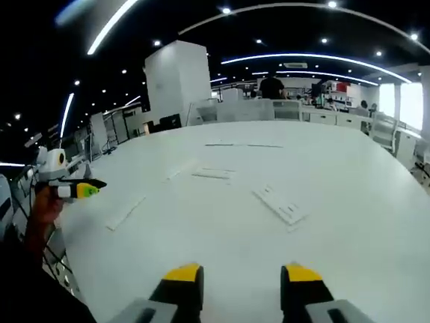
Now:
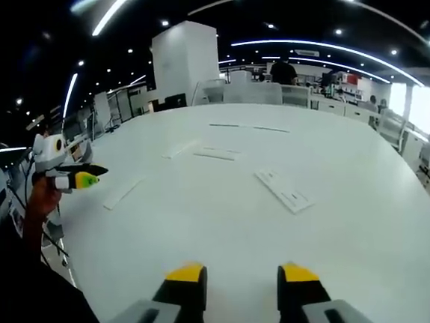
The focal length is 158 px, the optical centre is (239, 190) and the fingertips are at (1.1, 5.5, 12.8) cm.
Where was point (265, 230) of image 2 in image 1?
[264, 243]
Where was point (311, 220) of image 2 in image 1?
[308, 230]
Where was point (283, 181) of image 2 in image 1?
[279, 196]
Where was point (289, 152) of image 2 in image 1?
[283, 167]
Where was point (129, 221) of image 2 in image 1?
[132, 240]
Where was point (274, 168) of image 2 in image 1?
[270, 183]
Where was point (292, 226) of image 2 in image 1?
[289, 237]
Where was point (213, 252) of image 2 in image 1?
[213, 265]
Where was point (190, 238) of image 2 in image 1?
[190, 253]
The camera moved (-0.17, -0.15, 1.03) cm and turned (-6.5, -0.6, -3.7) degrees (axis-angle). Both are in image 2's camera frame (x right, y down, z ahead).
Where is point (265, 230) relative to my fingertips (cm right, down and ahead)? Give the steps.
Same point in image 1: (264, 243)
Lens distortion: small
Corrected for the turn = (264, 243) rotated by (6.5, 0.6, 3.7) degrees = (262, 225)
Disparity in y = 225 - 230 = -5 px, too small to triangulate
Depth: about 17.4 cm
Right of the camera = (x - centre x) * depth / focal length = (265 - 239) * 17.4 / 158 = 2.9 cm
Down from the camera = (y - centre y) * depth / focal length = (230 - 190) * 17.4 / 158 = 4.4 cm
Offset = (right, down, depth) - fingertips = (2.9, 4.4, 17.4) - (1.1, 5.5, 12.8) = (1.8, -1.1, 4.6) cm
Between the fingers? no
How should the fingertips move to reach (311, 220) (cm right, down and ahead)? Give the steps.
Same point in image 1: (308, 230)
Lens distortion: small
Corrected for the turn = (308, 230) rotated by (6.5, 0.6, 3.7) degrees = (306, 216)
Disparity in x = 306 - 311 = -5 px, too small to triangulate
Depth: about 17.9 cm
Right of the camera: about 8.8 cm
Down from the camera: about 3.7 cm
Offset = (right, down, depth) - fingertips = (8.8, 3.7, 17.9) - (1.1, 5.5, 12.8) = (7.7, -1.8, 5.1) cm
Between the fingers? no
